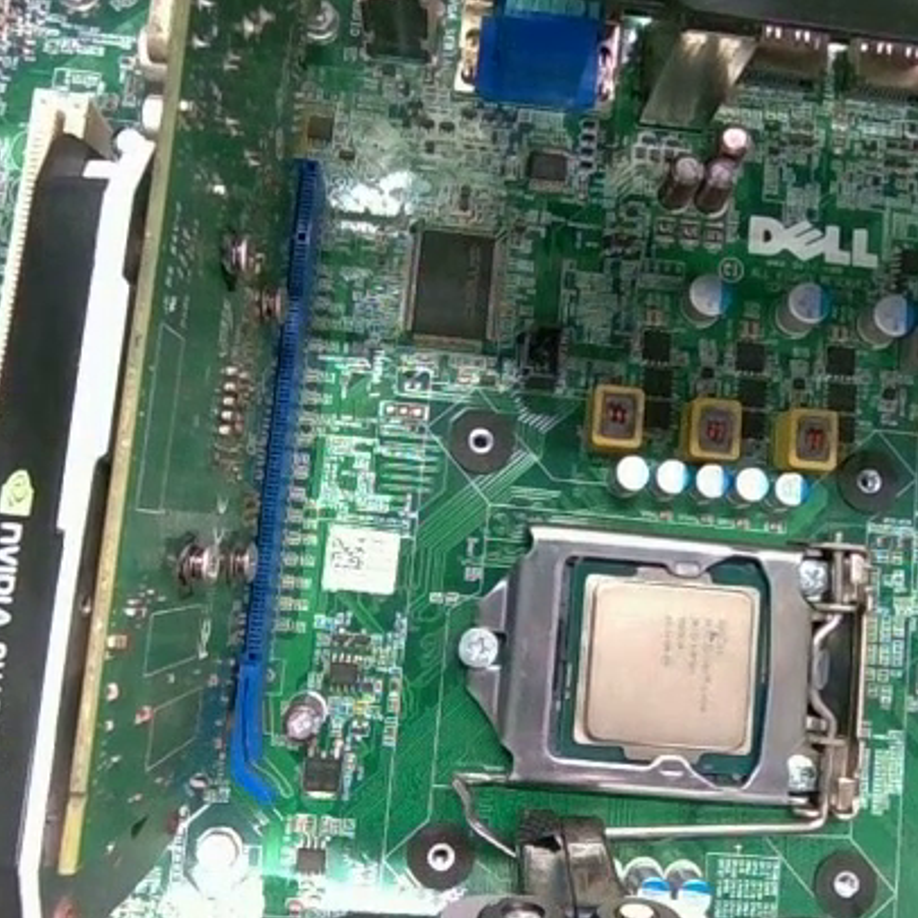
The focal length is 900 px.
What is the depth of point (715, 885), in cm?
16.3
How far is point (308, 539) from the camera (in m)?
0.164
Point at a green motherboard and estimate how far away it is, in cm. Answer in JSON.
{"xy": [455, 444], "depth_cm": 16.7}
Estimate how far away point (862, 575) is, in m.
0.168
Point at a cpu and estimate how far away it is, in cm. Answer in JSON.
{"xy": [672, 665], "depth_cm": 16.1}
